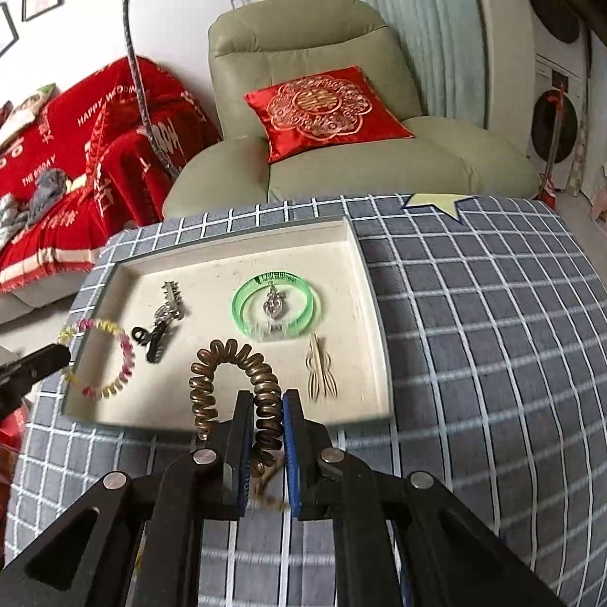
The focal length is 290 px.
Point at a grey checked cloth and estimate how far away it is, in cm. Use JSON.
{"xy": [488, 335], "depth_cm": 21.1}
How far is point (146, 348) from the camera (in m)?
0.29
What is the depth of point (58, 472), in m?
0.23
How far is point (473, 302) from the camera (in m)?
0.23
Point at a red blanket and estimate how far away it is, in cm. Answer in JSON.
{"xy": [49, 158], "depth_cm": 106.1}
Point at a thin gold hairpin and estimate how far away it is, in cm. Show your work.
Pixel: (321, 378)
Endpoints: (311, 333), (324, 398)
Apparent size = sqrt((324 - 311)^2 + (398 - 333)^2) = 66 px
Real size: about 5.5 cm
Depth = focal length * real size / apparent size = 290 * 5.5 / 66 = 24.2 cm
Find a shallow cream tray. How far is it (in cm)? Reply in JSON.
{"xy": [371, 306], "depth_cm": 22.7}
